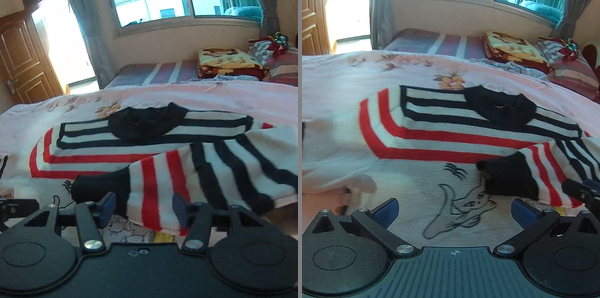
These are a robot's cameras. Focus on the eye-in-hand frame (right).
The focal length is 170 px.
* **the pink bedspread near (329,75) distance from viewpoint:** 0.348 metres
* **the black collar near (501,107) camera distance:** 0.313 metres
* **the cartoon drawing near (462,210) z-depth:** 0.195 metres
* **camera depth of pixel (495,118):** 0.301 metres
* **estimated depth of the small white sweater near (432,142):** 0.250 metres
